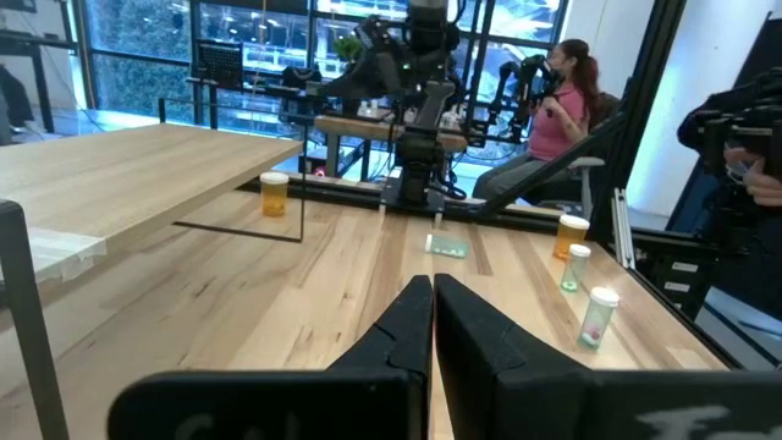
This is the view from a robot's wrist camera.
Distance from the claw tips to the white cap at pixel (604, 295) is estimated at thirty-seven centimetres.
